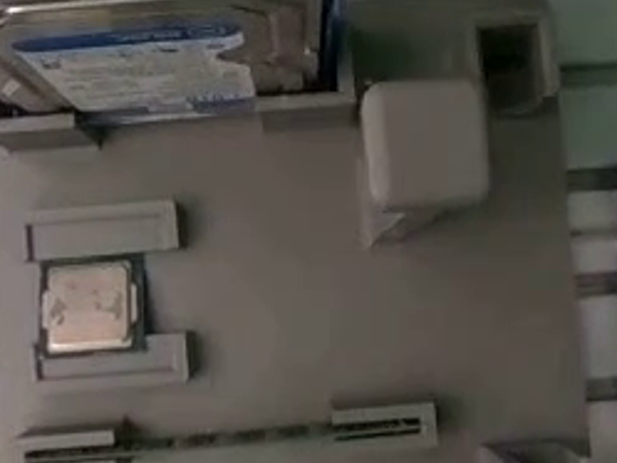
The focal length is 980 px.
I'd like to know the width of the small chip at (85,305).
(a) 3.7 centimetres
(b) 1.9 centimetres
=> a
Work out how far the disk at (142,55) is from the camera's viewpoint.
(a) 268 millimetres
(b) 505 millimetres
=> a
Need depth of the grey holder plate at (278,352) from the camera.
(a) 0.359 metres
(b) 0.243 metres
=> a
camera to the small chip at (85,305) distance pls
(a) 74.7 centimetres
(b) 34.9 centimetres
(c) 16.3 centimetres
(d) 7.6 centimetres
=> b
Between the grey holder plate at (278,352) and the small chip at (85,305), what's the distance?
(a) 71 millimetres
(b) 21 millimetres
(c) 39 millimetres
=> a
